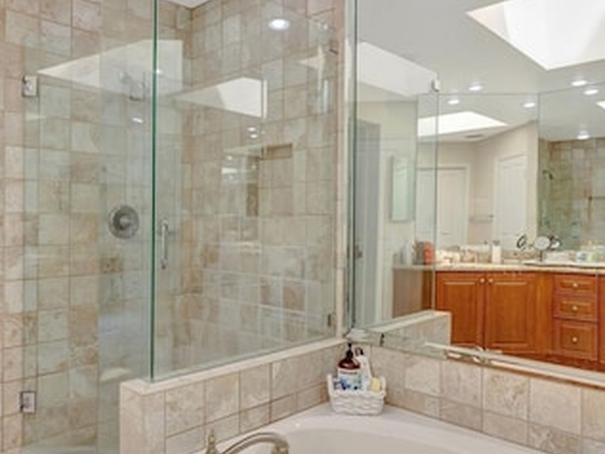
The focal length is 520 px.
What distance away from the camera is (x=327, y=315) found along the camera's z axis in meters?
2.41

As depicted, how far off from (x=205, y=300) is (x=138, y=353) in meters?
0.67

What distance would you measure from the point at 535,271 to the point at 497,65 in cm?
79

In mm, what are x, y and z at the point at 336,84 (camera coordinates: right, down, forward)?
(146, -654, 2442)

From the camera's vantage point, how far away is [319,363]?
213 cm

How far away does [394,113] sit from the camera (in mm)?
2381

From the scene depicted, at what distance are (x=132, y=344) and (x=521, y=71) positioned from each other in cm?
175

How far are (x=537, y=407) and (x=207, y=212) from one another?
1596 millimetres

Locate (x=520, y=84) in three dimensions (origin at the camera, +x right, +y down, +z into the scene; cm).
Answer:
(78, -52, 199)

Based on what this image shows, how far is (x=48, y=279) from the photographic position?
8.25ft

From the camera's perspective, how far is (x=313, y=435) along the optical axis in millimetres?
1856

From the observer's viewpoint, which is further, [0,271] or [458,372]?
[0,271]

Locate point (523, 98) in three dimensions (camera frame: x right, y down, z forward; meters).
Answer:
(0.79, -0.47, 1.99)

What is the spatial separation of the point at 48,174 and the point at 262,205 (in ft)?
3.54

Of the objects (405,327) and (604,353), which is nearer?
(604,353)

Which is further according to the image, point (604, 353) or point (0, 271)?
point (0, 271)

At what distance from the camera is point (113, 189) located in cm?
230

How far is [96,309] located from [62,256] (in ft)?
1.06

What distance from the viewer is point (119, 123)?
232cm

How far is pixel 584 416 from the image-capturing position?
5.58 feet

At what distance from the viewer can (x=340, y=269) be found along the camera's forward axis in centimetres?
240
